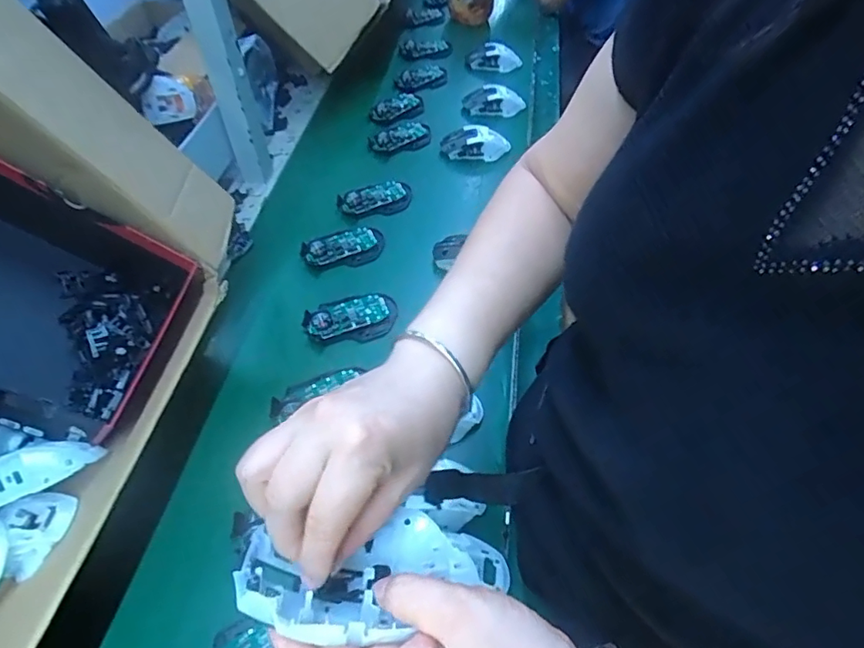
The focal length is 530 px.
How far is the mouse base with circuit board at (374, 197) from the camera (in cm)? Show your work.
Edges: (338, 208), (411, 192)
Real span ≈ 11.6 cm
Span in pixels = √((411 − 338)² + (208 − 192)²) = 75 px
Depth = focal length × real span ÷ span in pixels = 530 × 11.6 ÷ 75 = 82.0 cm
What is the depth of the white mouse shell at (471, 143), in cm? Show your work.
Edges: (440, 142), (510, 146)
Real span ≈ 11.9 cm
Span in pixels = √((510 − 440)² + (146 − 142)²) = 70 px
Depth = focal length × real span ÷ span in pixels = 530 × 11.9 ÷ 70 = 90.1 cm
